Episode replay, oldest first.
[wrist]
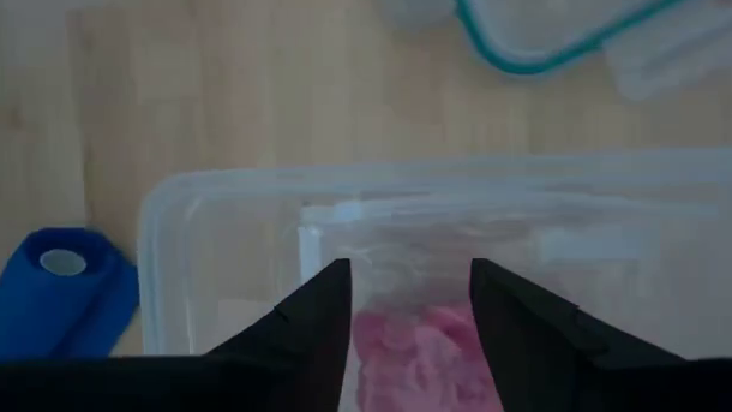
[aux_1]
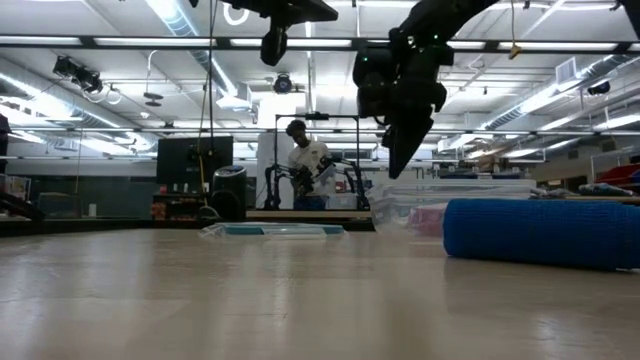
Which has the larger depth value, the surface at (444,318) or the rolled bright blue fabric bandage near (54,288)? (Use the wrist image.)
the rolled bright blue fabric bandage near (54,288)
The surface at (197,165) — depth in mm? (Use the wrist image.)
224 millimetres
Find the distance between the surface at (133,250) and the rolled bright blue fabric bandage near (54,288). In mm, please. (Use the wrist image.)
42 millimetres
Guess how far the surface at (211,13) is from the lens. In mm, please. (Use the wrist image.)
215 millimetres
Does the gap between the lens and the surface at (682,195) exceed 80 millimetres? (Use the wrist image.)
yep
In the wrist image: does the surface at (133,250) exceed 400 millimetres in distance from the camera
nope
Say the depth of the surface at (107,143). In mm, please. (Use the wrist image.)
236 millimetres
